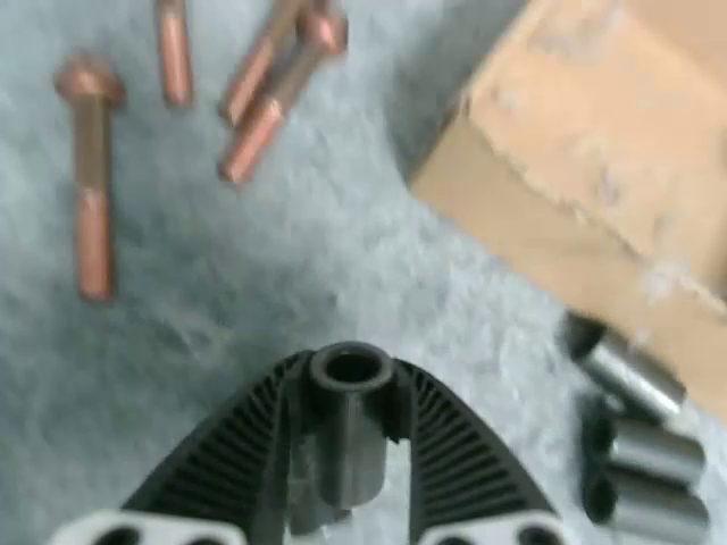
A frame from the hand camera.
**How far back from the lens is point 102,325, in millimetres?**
152

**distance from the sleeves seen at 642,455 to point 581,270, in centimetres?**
6.6

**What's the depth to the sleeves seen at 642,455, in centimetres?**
17.2

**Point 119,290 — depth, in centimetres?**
15.6

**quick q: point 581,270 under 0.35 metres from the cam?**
Yes.

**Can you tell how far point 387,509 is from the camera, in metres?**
0.156

